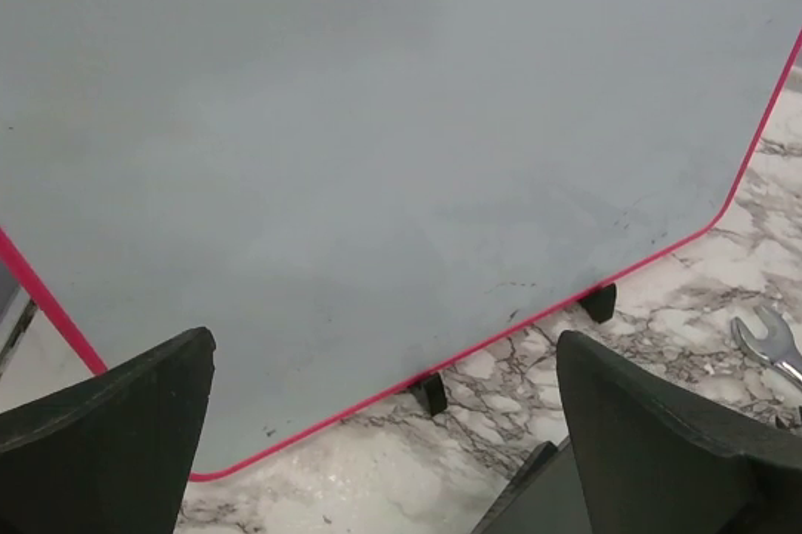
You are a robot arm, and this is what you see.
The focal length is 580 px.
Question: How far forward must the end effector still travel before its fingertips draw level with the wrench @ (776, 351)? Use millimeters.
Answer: ~146 mm

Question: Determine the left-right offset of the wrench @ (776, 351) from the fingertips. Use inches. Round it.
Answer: right by 11 in

